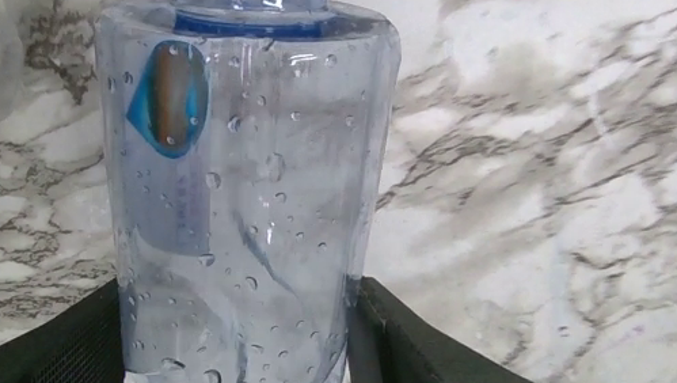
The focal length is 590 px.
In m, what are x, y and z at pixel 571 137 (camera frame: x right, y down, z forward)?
(0.087, -0.020, 0.234)

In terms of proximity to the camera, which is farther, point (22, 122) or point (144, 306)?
point (22, 122)

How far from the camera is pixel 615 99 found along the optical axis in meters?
0.23

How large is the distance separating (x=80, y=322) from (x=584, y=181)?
201 millimetres

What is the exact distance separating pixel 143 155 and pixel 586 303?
22.8 centimetres

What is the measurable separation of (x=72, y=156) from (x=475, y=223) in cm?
15.1

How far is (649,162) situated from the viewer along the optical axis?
0.25 metres

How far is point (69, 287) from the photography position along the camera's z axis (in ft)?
0.66

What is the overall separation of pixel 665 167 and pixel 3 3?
9.78 inches

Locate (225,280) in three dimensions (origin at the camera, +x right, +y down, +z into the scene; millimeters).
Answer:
(-21, 16, 106)

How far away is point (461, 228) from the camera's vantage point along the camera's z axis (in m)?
0.24

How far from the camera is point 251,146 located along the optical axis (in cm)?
9.6

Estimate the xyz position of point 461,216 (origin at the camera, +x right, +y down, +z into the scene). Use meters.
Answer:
(0.047, 0.010, 0.234)

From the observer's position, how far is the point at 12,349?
0.09m

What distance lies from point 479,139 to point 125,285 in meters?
0.15

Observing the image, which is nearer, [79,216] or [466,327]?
[79,216]

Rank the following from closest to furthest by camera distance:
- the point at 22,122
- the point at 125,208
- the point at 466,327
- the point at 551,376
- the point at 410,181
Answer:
the point at 125,208 → the point at 22,122 → the point at 410,181 → the point at 466,327 → the point at 551,376

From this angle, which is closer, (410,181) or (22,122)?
(22,122)

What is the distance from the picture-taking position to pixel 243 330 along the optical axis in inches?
4.37

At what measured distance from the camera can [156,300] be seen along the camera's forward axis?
0.358 ft

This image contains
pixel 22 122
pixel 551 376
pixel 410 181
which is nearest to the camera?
pixel 22 122

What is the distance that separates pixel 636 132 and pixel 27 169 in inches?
8.82

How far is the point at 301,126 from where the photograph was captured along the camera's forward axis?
3.83 inches
